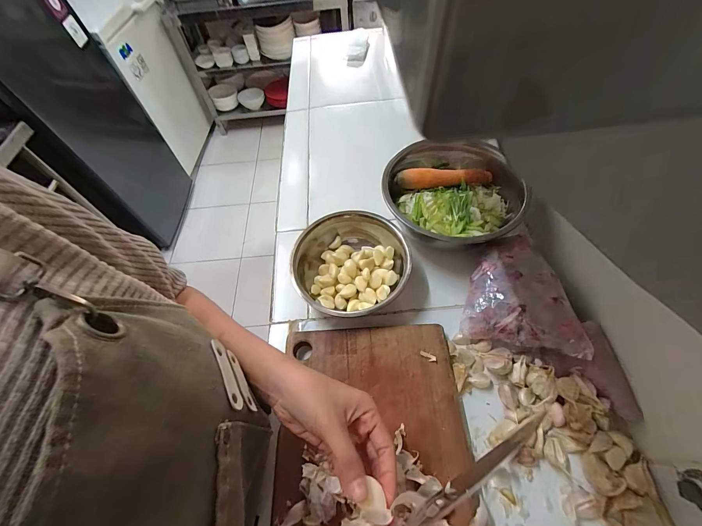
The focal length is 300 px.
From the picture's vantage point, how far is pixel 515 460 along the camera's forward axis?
0.35 m

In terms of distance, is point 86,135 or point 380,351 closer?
point 380,351

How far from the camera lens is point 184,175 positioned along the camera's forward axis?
6.520 ft

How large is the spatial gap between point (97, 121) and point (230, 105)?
32.57 inches

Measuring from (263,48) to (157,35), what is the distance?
60.1cm

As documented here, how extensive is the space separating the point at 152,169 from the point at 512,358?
2.21 metres

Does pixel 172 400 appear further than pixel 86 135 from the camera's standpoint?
No

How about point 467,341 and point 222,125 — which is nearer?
point 467,341

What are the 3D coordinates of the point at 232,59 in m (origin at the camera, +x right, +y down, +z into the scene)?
(-0.795, -1.363, 2.008)

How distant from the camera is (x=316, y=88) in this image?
114.9 cm

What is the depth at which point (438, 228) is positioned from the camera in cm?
47.3

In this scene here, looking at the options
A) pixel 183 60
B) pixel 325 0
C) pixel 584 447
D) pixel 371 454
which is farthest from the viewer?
pixel 183 60

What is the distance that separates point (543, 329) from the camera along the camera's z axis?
0.38 m

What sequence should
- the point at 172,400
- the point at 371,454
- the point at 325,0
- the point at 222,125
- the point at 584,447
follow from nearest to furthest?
the point at 172,400 < the point at 371,454 < the point at 584,447 < the point at 325,0 < the point at 222,125

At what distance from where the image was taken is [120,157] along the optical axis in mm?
1825

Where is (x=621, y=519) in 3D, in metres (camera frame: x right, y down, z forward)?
(0.290, 0.275, 0.321)

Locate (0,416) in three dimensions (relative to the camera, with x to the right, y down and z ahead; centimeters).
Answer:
(-16.2, 7.1, 13.8)

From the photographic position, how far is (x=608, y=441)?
0.34m

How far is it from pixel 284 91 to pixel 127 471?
2318 mm

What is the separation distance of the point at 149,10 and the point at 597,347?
8.072 ft

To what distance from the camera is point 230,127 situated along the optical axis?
7.571ft

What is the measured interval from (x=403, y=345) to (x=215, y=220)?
1.93m

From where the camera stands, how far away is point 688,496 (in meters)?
0.29
